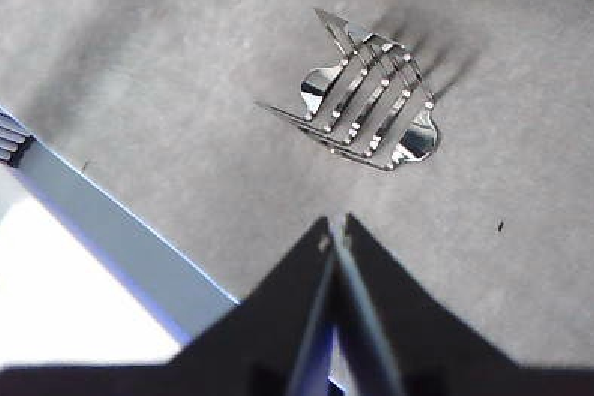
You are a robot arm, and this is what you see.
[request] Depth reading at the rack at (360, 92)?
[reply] 466 millimeters
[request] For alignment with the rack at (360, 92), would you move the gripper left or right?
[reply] right
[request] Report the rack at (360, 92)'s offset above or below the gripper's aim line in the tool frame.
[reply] down by 90 millimeters
